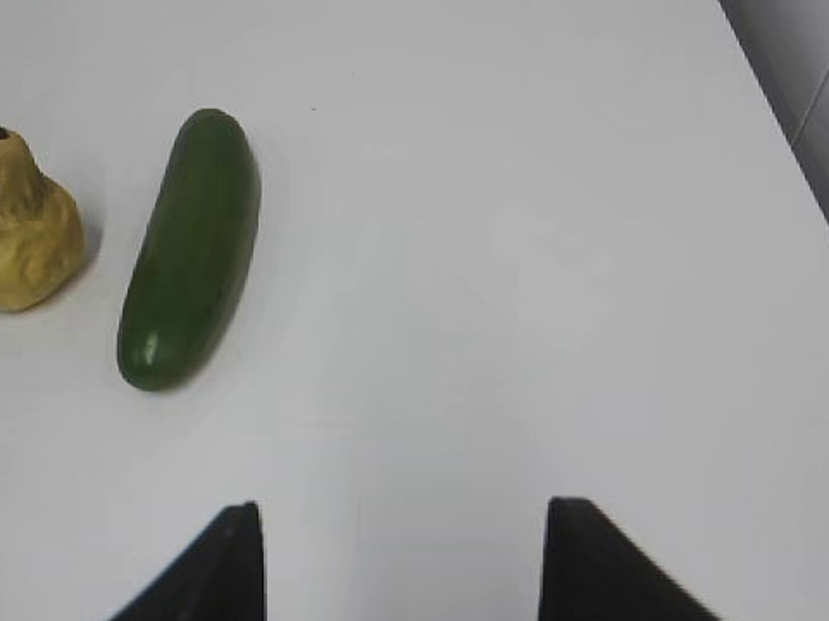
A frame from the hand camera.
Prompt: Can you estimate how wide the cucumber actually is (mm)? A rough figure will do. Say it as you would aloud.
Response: fifty-three millimetres

